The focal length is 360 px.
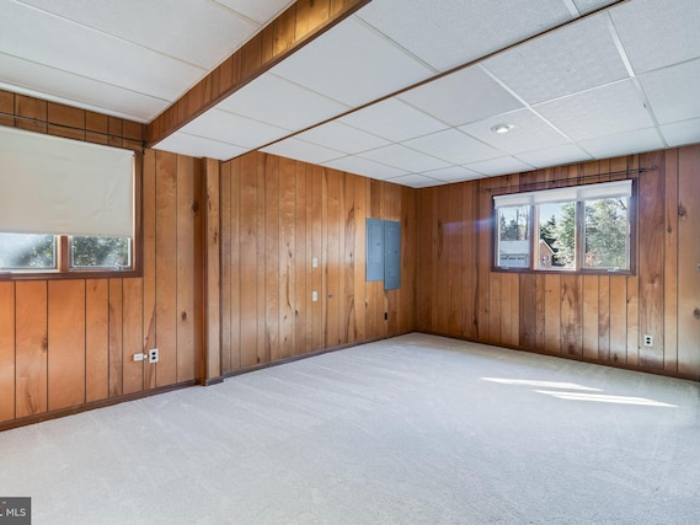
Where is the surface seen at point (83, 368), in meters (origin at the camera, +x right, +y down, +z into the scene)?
(-2.30, 0.91, 3.06)

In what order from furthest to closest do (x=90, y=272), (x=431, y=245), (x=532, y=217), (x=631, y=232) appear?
(x=431, y=245) → (x=532, y=217) → (x=631, y=232) → (x=90, y=272)

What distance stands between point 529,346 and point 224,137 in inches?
187

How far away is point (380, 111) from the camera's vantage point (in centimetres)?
298

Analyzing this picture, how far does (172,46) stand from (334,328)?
3.84 m

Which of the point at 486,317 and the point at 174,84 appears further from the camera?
the point at 486,317

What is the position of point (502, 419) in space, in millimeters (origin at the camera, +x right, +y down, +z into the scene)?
(1230, 1273, 2979)

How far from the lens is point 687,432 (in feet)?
9.14

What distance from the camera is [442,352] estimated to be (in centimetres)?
509

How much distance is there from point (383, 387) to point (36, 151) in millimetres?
3651

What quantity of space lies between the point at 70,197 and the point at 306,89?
2.25 m

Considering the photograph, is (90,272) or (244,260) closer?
(90,272)

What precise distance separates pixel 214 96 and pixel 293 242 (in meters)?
2.38

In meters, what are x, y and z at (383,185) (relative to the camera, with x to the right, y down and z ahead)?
(0.53, -1.25, 5.90)

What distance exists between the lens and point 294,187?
4.65 m

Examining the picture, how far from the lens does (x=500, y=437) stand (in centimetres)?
269

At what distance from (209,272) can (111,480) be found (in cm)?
204

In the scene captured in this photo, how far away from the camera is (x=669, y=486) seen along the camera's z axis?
83.7 inches

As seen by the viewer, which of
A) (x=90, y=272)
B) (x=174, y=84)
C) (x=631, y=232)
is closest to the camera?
(x=174, y=84)

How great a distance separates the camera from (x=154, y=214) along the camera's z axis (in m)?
3.48

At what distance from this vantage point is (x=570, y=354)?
190 inches

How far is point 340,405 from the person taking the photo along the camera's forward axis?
3229 mm
